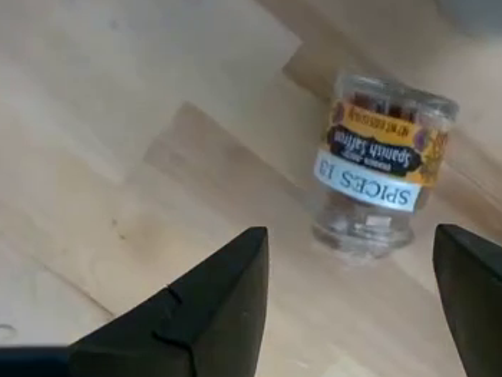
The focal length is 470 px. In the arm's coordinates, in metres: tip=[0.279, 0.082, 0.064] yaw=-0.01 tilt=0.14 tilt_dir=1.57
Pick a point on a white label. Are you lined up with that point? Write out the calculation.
White label: at (392, 194)
Where the gripper would land: (350, 206)
Gap right in the picture ≈ 0.013 m
Gap up in the picture ≈ 0.005 m
Picture right, in the arm's axes = (cos(yaw), sin(yaw)) = (cos(-0.01), sin(-0.01)) = (1.000, -0.010)
Picture up, in the arm's axes = (-sin(yaw), cos(yaw)) = (0.010, 1.000)
Move = gap right × picture right + gap up × picture up = 0.013 × (1.000, -0.010) + 0.005 × (0.010, 1.000) = (0.013, 0.005) m
New position = tip + move = (0.279, 0.082) + (0.013, 0.005) = (0.292, 0.087) m
Length of the move = √(0.013² + 0.005²) = 0.014 m
Lined up (within 0.02 m)? 0.014 < 0.02, so yes
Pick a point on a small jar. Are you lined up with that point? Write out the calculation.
Small jar: at (392, 119)
Where the gripper would land: (350, 206)
Gap right in the picture ≈ 0.012 m
Gap up in the picture ≈ 0.027 m
Picture right, in the arm's axes = (cos(yaw), sin(yaw)) = (cos(-0.01), sin(-0.01)) = (1.000, -0.010)
Picture up, in the arm's axes = (-sin(yaw), cos(yaw)) = (0.010, 1.000)
Move = gap right × picture right + gap up × picture up = 0.012 × (1.000, -0.010) + 0.027 × (0.010, 1.000) = (0.012, 0.027) m
New position = tip + move = (0.279, 0.082) + (0.012, 0.027) = (0.291, 0.109) m
Length of the move = √(0.012² + 0.027²) = 0.030 m
Lined up (within 0.02 m)? 0.030 ≥ 0.02, so no
